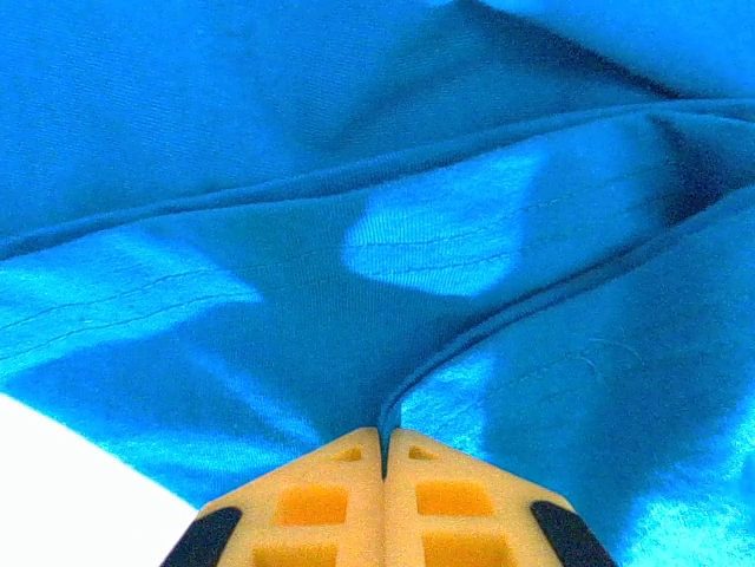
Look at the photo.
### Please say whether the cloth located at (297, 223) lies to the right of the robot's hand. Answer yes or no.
No.

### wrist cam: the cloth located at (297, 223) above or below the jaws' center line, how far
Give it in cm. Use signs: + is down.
-4.1

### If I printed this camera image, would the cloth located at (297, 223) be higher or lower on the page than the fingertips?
Higher.

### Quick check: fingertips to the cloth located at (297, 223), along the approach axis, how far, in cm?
2.3

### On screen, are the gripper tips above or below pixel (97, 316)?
Below.

